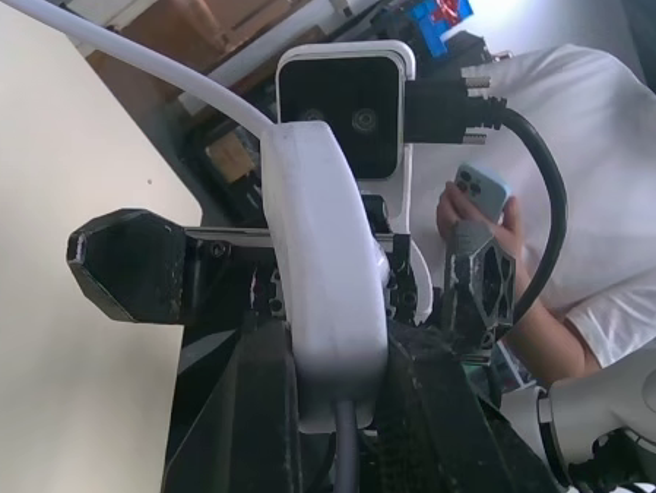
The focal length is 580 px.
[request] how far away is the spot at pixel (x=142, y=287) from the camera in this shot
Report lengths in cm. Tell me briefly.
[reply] The z-distance from the camera to the spot at pixel (x=142, y=287) is 16.1 centimeters.
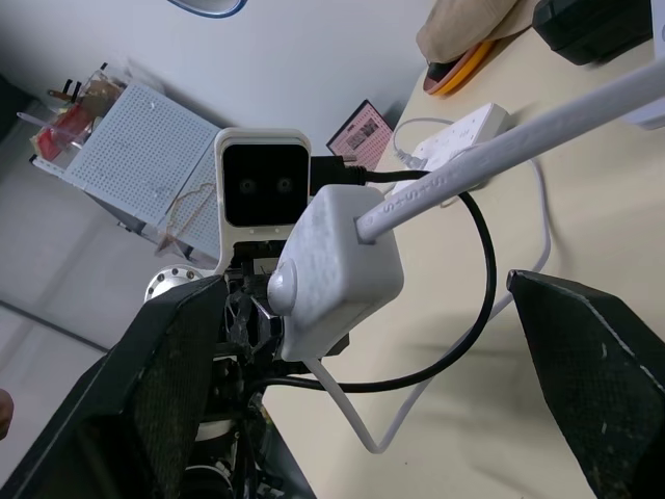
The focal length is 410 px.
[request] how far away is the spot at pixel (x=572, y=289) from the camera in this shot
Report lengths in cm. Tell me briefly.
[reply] The z-distance from the camera to the spot at pixel (x=572, y=289) is 7.7 centimeters.
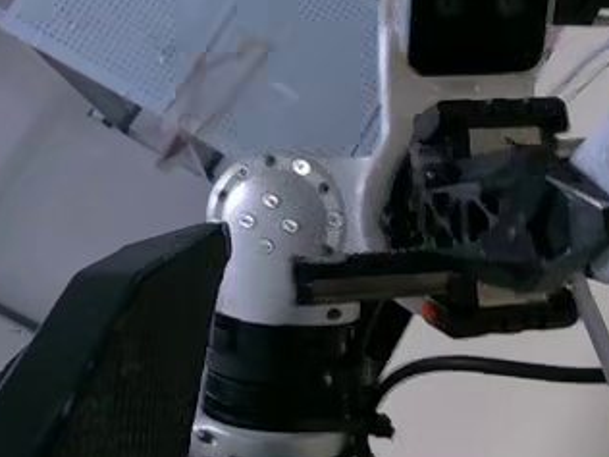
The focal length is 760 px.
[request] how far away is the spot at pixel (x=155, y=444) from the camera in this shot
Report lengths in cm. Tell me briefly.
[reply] The z-distance from the camera to the spot at pixel (x=155, y=444) is 8.0 centimeters.
